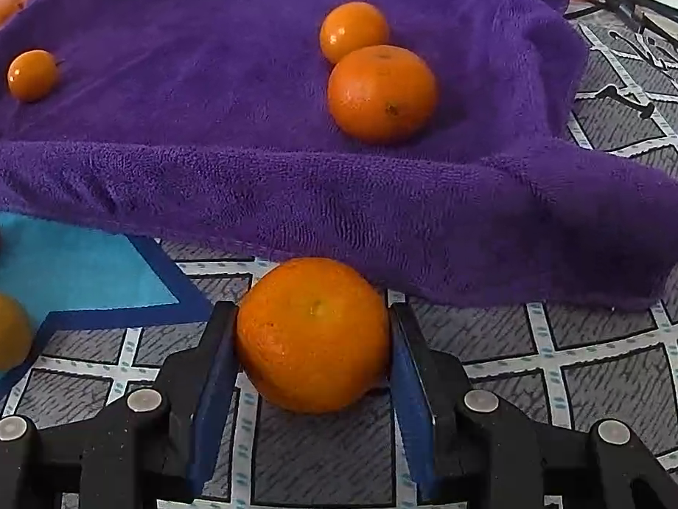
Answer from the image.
Looking at the picture, what's the actual width of the big orange at (x=312, y=332)? (in inches) Reply in plain English.
About 1.4 inches, judging by the image.

Next: the big orange at (x=312, y=332) or the purple towel at (x=228, y=156), which is closer to the camera? Reply in plain English.
The closer one is the big orange.

